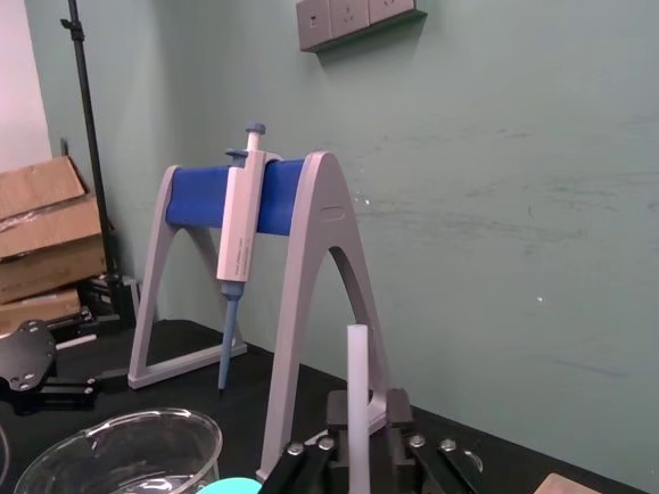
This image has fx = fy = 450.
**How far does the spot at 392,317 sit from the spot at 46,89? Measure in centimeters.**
222

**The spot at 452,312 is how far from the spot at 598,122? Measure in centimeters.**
35

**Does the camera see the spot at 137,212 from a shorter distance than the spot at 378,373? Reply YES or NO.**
NO.

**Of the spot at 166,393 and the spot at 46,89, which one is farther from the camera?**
spot at 46,89

